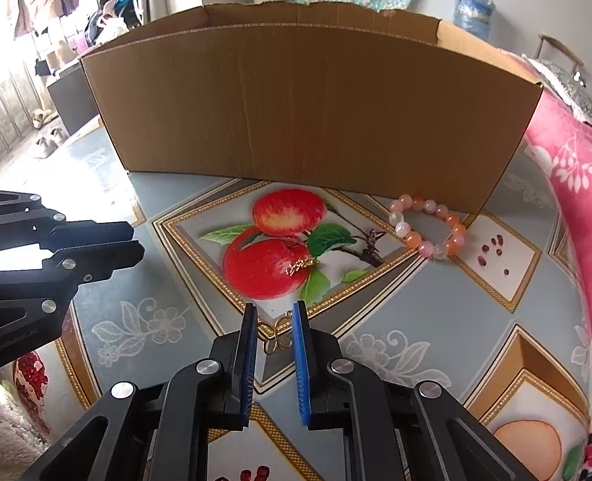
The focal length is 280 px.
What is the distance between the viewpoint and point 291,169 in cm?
18.5

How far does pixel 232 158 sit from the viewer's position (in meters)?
0.184

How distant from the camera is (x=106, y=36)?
94.4 cm

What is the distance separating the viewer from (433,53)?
101 mm

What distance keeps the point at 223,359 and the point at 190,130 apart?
5.74 inches

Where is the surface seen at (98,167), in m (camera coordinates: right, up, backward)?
(-0.189, 0.072, -0.219)

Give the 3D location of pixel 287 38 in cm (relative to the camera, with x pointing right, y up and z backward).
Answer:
(-0.3, 9.7, -11.1)

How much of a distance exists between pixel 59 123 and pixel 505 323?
1887 millimetres

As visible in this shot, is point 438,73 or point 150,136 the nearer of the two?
point 438,73

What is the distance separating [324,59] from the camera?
118 mm

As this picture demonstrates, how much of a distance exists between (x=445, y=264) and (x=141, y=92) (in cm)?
22.0

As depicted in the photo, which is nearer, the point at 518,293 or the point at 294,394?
the point at 294,394

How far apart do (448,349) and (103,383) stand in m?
0.182

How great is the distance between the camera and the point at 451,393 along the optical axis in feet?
0.364

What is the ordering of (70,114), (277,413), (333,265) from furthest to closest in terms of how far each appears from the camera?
(70,114) > (333,265) > (277,413)

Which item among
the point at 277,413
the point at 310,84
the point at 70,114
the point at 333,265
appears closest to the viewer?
the point at 277,413

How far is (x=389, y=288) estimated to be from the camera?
0.486 feet

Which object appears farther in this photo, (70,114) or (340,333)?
(70,114)

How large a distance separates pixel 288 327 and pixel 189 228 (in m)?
0.090

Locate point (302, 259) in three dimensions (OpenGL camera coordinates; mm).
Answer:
(4, -10, -158)

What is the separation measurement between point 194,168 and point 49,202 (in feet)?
0.523

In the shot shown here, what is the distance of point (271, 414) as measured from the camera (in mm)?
108

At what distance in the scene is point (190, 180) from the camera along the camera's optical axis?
0.201 m
